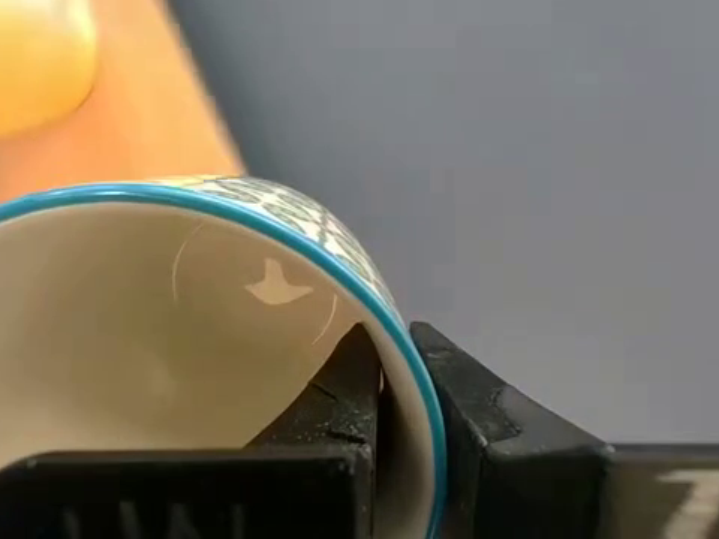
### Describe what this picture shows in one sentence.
A black gripper has its jaws on either side of the wall of a cup with a pale inside and a patterned outside, with an orange surface and a plain grey area behind it.

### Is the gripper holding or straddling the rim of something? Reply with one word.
Yes

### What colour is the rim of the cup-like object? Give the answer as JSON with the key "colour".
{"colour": "blue"}

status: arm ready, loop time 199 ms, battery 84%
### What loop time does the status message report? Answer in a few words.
199 ms

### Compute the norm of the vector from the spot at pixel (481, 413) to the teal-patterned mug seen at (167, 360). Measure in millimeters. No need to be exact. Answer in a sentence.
It comes to 103 mm.

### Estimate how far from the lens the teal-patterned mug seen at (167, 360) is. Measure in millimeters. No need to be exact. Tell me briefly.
Somewhere near 141 mm.

